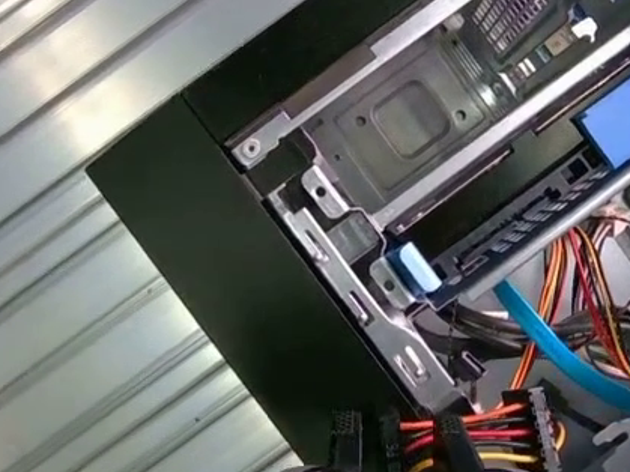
From this vantage point, how far off is point <251, 313> in mm? Roughly is fine.

174 millimetres

I'm trying to tell which is farther from the camera, point <107, 18> or the disk at <522, 215>.

point <107, 18>

Let me know the depth of point <193, 158>. [mm] Roughly is fine.

172 millimetres

Estimate the camera's range to point <268, 146>. [mm] Roughly is fine.

177 millimetres

